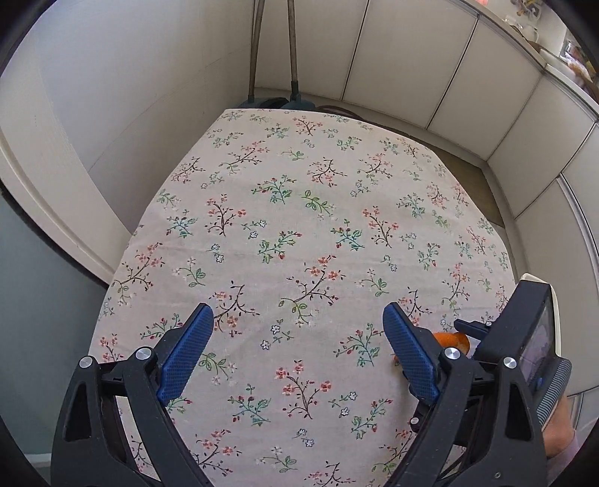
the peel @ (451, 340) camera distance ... 20.7 cm
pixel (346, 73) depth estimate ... 72.0 cm
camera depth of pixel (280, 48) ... 65.7 cm
